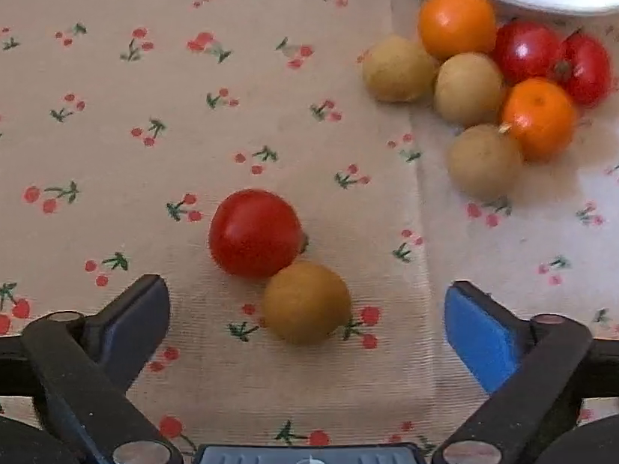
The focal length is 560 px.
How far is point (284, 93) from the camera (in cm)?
22.1
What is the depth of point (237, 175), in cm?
19.7
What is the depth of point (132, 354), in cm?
11.3
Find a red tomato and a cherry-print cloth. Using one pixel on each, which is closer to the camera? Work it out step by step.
Red tomato: at (255, 237), depth ≈ 16.2 cm
Cherry-print cloth: at (134, 31), depth ≈ 22.7 cm
Compare the depths: 16.2 < 22.7
Closer to the camera: red tomato
